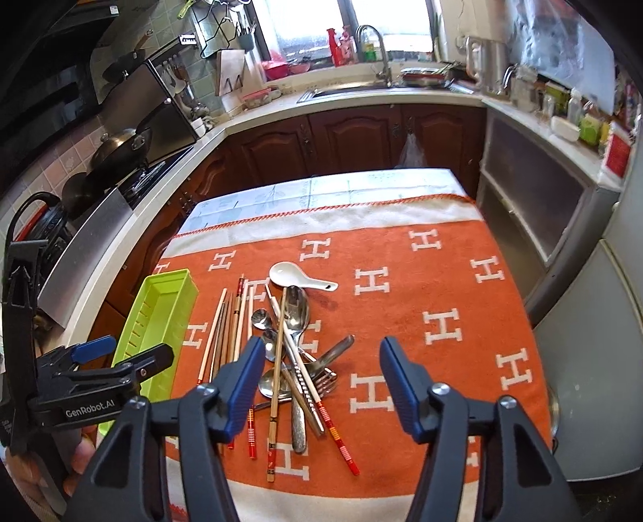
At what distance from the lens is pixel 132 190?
0.533m

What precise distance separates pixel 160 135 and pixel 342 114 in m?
0.764

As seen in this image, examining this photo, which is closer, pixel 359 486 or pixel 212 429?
pixel 212 429

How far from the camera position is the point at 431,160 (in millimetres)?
905

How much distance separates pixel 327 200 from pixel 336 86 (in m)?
1.060

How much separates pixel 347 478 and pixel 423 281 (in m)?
0.261

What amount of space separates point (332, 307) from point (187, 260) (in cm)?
32.6

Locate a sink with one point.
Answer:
[349,88]

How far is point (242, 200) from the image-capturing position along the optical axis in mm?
562

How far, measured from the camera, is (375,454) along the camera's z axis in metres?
0.195

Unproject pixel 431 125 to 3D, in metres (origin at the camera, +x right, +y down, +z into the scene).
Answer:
(0.440, -0.611, 0.781)

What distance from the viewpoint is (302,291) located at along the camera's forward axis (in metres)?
0.320

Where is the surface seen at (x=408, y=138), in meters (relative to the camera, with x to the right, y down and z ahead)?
(0.351, -0.563, 0.839)

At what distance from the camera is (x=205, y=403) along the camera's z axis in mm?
70

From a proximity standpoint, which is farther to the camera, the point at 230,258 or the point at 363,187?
the point at 363,187

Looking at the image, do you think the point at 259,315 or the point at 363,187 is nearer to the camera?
the point at 259,315

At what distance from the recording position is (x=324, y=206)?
458mm

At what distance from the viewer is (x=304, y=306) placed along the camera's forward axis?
0.311 metres
